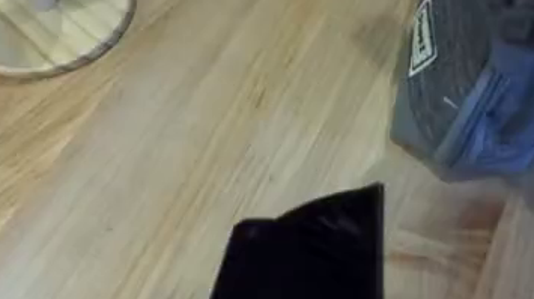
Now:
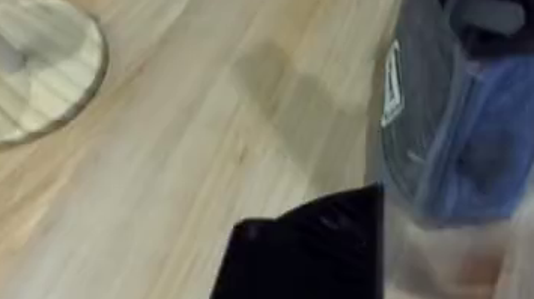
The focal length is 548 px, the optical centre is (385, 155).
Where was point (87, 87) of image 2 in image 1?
[115, 29]
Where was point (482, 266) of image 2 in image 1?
[485, 213]
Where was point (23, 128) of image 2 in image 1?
[53, 62]
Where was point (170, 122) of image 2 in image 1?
[193, 64]
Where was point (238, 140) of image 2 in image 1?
[256, 84]
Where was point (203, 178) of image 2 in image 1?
[222, 117]
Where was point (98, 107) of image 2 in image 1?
[125, 47]
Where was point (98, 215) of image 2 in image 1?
[120, 146]
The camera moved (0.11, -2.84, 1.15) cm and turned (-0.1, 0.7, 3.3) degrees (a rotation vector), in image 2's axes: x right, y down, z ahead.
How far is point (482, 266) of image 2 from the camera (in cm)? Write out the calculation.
In image 1: (485, 213)
Lens distortion: small
Corrected for the turn = (485, 213) rotated by (0.1, -0.7, -3.3) degrees = (481, 206)
Parallax in y = 206 - 266 = -60 px
Pixels from centre = 206 - 155 = 51 px
Depth = (focal length × move down - pixels from centre × move ahead) / parallax = (548 × (-2.84) - 51 × 1.15) / (-60) = (-1556.32 - 58.65) / (-60) = -1614.97 / (-60) = 26.9 cm
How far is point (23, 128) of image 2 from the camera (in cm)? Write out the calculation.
In image 1: (53, 62)
Lens distortion: small
Corrected for the turn = (53, 62) rotated by (0.1, -0.7, -3.3) degrees = (39, 80)
Parallax in y = 80 - 128 = -48 px
Pixels from centre = 80 - 155 = -75 px
Depth = (focal length × move down - pixels from centre × move ahead) / parallax = (548 × (-2.84) - (-75) × 1.15) / (-48) = (-1556.32 - (-86.25)) / (-48) = -1470.07 / (-48) = 30.6 cm
